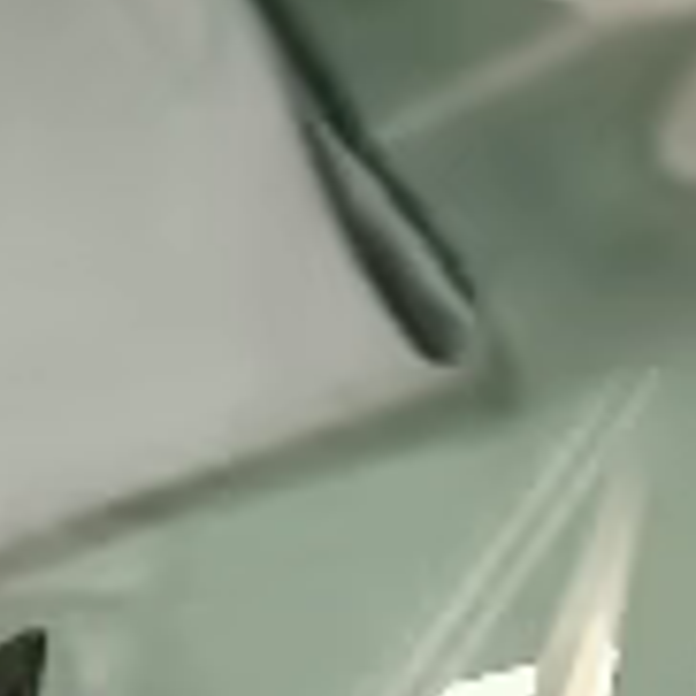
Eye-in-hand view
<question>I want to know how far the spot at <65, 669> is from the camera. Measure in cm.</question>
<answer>Around 30.6 cm.</answer>
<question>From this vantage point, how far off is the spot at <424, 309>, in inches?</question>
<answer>About 8.9 in.</answer>
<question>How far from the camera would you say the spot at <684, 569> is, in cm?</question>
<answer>I'd say 23.0 cm.</answer>
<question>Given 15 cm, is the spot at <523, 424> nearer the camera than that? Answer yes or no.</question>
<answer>No</answer>
